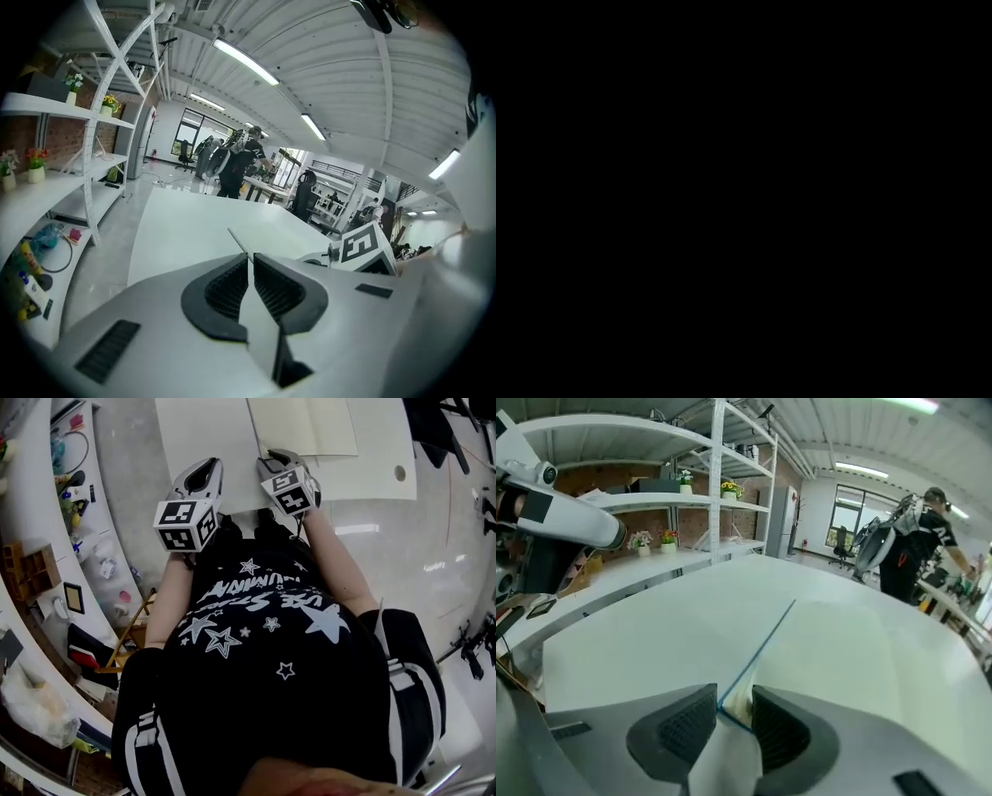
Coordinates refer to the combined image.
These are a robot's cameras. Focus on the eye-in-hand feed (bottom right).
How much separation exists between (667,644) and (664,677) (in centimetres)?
4.1

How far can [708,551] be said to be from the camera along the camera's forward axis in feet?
4.115

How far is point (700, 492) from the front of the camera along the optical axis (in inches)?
62.03

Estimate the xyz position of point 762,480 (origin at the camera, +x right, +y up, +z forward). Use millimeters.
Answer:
(386, 2213, 2480)

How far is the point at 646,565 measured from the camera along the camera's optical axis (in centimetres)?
85.5

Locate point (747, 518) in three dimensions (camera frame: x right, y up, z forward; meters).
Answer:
(0.073, 1.394, 2.531)

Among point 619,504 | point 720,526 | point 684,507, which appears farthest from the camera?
point 720,526

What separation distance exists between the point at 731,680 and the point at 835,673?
0.338 ft

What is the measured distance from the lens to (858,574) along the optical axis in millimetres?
2998

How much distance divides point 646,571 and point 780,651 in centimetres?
90.5

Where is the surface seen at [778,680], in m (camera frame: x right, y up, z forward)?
(0.031, -0.072, 0.117)

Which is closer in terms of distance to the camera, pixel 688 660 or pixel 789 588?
pixel 688 660

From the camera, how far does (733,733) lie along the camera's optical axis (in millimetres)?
76

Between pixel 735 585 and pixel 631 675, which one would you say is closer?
pixel 631 675

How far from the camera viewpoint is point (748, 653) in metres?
0.143

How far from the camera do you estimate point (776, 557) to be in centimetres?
276.7

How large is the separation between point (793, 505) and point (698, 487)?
186.8cm

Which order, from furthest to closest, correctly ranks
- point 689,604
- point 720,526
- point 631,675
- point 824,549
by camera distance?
1. point 824,549
2. point 720,526
3. point 689,604
4. point 631,675

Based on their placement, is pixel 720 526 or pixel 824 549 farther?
pixel 824 549

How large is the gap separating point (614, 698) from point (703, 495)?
205.8cm

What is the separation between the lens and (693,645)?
0.474 ft

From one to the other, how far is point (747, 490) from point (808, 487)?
3.379 metres

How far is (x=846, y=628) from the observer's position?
195mm
